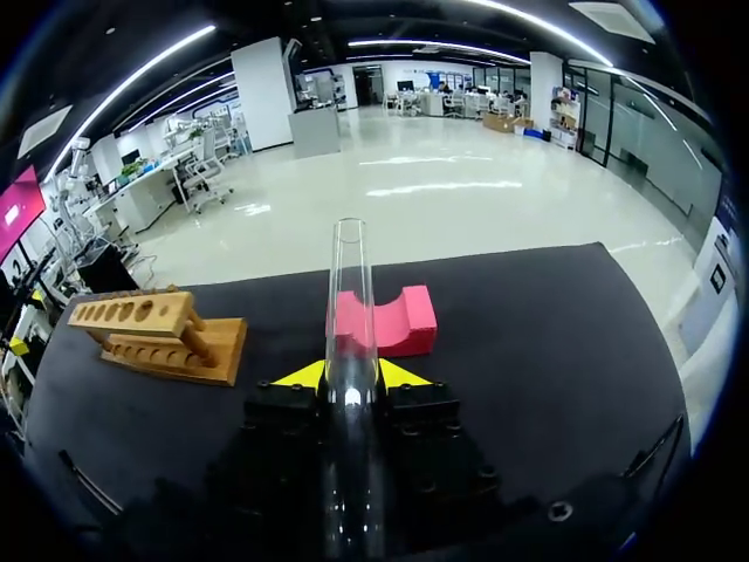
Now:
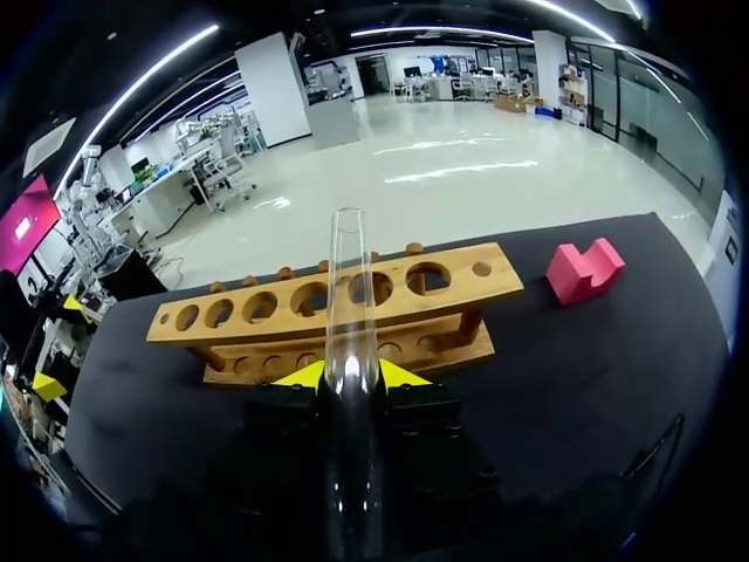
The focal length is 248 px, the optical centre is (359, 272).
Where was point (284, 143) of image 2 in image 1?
[268, 149]
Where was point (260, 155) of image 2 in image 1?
[245, 158]
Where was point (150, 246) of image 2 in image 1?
[129, 241]
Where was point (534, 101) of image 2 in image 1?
[524, 122]
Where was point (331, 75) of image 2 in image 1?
[327, 83]
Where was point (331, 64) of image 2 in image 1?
[328, 72]
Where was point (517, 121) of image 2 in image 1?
[505, 141]
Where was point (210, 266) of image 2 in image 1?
[179, 266]
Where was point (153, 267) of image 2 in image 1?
[128, 263]
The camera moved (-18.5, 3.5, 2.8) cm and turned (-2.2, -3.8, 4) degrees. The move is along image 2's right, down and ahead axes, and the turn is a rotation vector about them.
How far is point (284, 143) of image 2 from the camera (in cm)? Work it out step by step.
Match in image 1: (268, 149)
Lens distortion: too large to triangulate
Depth ≈ 429.1 cm
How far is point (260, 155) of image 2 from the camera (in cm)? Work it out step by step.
Match in image 1: (245, 158)
Lens distortion: too large to triangulate
Depth ≈ 413.2 cm
